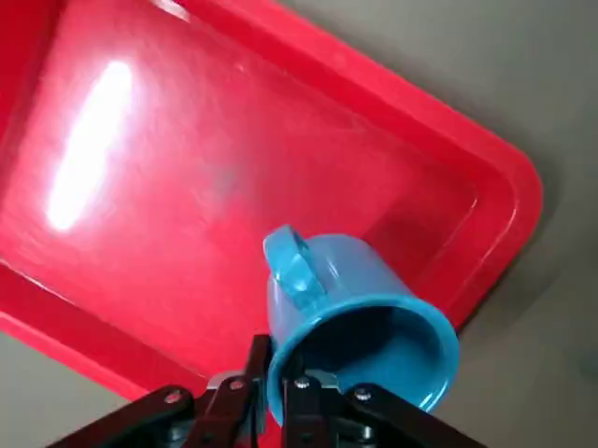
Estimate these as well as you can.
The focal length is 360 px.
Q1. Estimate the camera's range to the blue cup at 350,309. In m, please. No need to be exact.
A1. 0.13m

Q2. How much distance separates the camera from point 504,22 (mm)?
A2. 199mm

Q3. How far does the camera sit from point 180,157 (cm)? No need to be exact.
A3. 23cm

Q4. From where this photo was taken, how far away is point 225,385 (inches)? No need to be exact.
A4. 4in

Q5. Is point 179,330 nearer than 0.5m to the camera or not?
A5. yes

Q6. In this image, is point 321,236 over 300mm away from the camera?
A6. no

